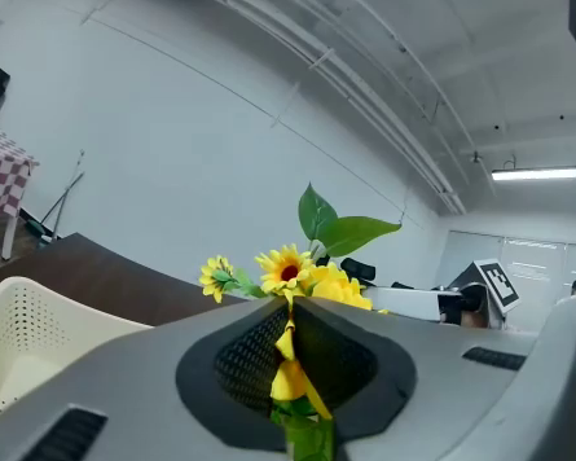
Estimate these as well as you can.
Find how much deeper the point at column 465, row 139 is than the point at column 382, row 123 in this image. -> 0.48 m
Find how much deeper the point at column 473, row 131 is than the point at column 404, row 49 in this image. -> 0.59 m
Find how much deeper the point at column 376, row 78 is than the point at column 357, row 29 in this image. -> 0.49 m
Estimate the distance from the camera to the point at column 167, row 53. -> 1.24 m
Length of the straight line joining the point at column 376, row 78 and the point at column 473, row 131? -> 1.88 m
